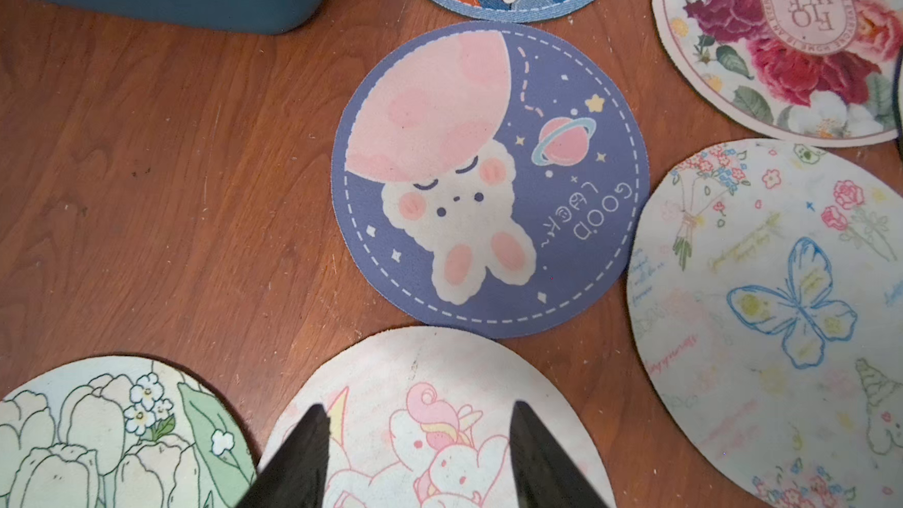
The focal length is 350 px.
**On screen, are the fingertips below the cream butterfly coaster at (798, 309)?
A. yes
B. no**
A. yes

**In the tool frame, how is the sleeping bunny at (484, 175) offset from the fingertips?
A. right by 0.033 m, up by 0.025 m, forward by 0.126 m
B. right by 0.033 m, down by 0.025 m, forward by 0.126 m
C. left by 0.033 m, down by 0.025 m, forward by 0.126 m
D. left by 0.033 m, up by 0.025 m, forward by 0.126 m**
A. right by 0.033 m, up by 0.025 m, forward by 0.126 m

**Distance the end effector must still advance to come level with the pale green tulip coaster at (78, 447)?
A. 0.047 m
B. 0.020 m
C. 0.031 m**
A. 0.047 m

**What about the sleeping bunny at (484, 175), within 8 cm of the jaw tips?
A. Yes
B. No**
B. No

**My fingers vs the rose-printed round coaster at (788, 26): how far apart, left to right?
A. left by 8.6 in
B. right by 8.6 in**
B. right by 8.6 in

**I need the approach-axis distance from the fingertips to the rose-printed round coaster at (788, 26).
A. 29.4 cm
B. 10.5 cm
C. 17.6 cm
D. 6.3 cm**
C. 17.6 cm

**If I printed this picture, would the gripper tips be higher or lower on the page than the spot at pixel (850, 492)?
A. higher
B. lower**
A. higher

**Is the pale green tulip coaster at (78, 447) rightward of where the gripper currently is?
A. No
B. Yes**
A. No

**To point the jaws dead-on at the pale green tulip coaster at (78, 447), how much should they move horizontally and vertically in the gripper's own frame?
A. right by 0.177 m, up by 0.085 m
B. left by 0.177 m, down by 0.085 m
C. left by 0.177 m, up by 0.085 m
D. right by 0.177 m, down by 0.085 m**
B. left by 0.177 m, down by 0.085 m

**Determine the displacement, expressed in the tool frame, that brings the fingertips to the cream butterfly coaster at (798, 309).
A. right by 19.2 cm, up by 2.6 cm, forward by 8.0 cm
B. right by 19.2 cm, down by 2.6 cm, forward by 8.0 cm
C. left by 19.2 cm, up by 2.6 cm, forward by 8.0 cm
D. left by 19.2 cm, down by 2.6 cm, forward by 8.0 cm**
B. right by 19.2 cm, down by 2.6 cm, forward by 8.0 cm

